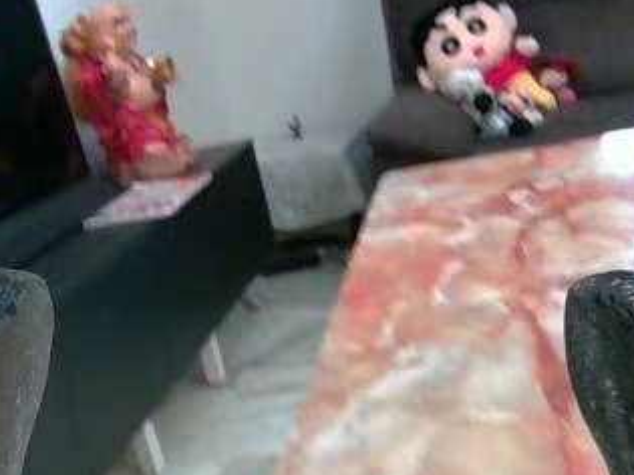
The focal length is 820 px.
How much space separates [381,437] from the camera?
17.14 inches

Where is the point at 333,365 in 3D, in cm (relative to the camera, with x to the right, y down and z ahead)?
(0.9, 8.1, 52.6)

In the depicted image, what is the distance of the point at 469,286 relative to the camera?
0.595 m

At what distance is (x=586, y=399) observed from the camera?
0.102 metres

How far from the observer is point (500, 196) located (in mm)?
785

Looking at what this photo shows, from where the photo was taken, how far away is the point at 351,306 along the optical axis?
60.7 cm

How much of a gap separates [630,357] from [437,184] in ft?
2.599

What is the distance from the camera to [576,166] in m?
0.824

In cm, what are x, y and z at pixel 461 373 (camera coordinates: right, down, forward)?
(8.3, 7.9, 48.4)

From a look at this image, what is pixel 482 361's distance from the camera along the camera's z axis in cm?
49.2

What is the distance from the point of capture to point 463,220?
2.431 ft

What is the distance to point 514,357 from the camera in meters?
0.490

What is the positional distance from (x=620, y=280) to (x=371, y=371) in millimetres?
421

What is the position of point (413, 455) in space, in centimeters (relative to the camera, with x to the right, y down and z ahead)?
(4.8, 11.0, 41.6)
